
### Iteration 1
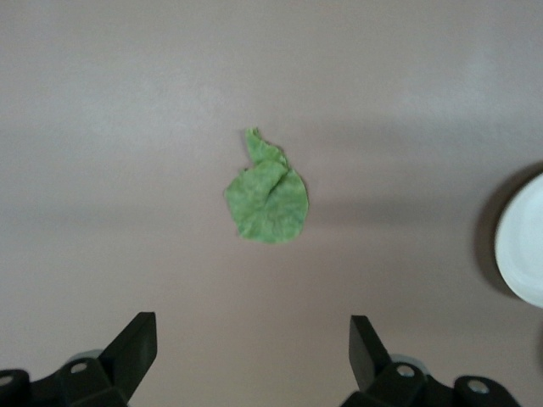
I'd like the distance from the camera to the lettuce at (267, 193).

411mm.

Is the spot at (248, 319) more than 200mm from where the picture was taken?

Yes.

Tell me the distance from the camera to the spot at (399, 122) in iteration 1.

400mm.


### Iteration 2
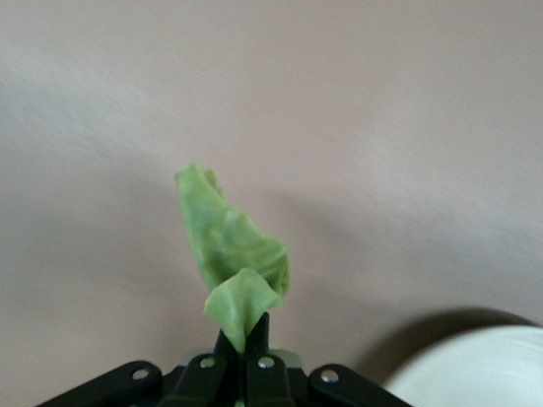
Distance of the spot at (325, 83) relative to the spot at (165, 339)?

191mm.


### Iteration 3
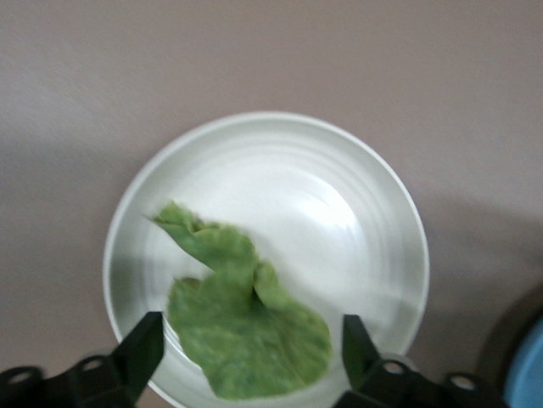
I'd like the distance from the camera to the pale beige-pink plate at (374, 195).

205mm.

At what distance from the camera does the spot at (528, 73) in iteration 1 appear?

385mm.

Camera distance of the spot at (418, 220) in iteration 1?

431mm.

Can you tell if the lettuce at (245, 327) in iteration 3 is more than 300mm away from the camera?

No.

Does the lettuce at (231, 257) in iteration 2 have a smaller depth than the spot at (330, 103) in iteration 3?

Yes.

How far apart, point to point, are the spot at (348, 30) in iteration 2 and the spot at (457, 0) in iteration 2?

70mm.

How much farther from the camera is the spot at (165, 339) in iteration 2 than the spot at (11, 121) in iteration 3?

42mm.

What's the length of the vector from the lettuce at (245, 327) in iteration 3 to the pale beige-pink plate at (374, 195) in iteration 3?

115mm.

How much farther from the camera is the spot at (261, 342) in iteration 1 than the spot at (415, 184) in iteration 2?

236mm.

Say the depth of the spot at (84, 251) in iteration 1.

446mm.

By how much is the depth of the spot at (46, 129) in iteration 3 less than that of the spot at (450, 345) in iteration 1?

271mm.

